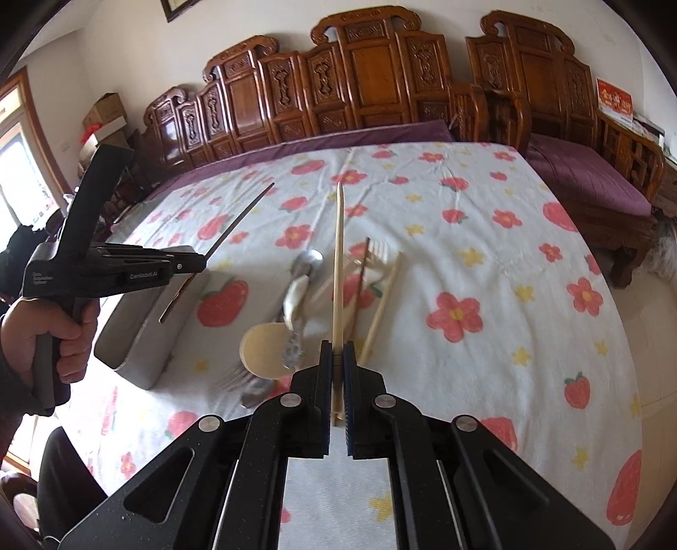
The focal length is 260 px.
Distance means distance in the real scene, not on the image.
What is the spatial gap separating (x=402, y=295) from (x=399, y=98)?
1104mm

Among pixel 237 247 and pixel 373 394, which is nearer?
pixel 373 394

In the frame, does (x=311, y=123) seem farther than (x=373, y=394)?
Yes

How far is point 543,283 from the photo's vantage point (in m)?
0.220

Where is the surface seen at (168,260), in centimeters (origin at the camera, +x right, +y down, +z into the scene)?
(-14.3, -2.1, 18.7)

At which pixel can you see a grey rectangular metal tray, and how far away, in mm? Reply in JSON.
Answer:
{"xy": [127, 334], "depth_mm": 300}

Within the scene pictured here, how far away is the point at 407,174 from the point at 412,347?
13.13 inches

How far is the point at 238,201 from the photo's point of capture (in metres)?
0.516

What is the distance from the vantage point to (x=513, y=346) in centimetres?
19.0

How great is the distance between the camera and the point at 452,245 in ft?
0.942

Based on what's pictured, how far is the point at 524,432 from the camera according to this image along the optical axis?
13.9 cm

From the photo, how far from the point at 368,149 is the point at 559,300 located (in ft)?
1.673

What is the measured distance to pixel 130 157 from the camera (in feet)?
4.168

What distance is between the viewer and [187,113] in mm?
1203

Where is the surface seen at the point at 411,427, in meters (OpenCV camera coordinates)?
(0.020, 0.038, 0.061)

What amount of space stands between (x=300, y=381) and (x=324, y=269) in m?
0.225

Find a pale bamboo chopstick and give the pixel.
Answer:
(339, 262)

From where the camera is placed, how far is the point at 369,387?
84 mm

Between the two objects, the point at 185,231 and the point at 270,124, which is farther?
the point at 270,124

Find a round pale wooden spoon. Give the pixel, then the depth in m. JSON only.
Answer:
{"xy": [262, 347], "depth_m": 0.220}
